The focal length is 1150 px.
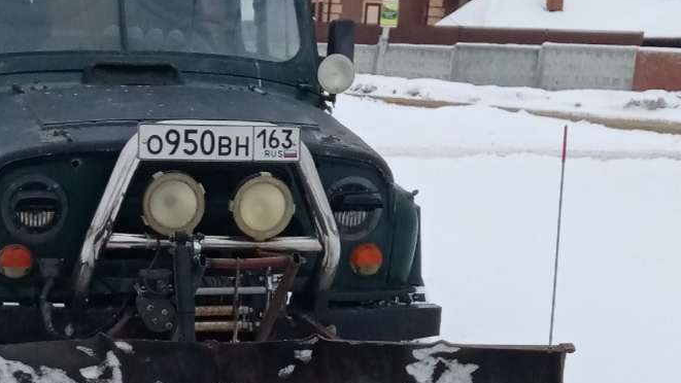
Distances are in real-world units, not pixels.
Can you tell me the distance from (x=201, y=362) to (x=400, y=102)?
81.1 ft

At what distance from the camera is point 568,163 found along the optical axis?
16.6 meters

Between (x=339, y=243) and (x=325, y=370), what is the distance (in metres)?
0.55

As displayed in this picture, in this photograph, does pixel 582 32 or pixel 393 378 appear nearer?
pixel 393 378

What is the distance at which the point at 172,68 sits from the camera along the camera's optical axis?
4.80m

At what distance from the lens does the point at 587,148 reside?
19.6 m

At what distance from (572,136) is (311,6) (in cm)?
1622

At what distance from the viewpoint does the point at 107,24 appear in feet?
16.0

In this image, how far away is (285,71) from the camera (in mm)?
5236

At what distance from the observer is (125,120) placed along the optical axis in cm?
406

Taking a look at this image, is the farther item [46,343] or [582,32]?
[582,32]

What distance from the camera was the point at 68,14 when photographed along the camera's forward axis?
4860 mm

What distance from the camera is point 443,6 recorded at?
4748 cm

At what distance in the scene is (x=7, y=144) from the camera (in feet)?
12.8

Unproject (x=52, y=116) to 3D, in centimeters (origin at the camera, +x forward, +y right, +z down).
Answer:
(413, -105, -27)

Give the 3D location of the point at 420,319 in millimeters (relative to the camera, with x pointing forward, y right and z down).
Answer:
(4414, 304, 488)

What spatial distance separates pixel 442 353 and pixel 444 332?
342 cm

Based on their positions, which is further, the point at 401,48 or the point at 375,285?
the point at 401,48

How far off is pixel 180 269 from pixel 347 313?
812mm

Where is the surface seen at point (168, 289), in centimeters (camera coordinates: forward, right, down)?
(383, -58, 33)

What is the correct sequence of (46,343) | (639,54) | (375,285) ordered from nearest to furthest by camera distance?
(46,343)
(375,285)
(639,54)

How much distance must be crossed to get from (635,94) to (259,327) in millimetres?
30008

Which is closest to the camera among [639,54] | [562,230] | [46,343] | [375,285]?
[46,343]
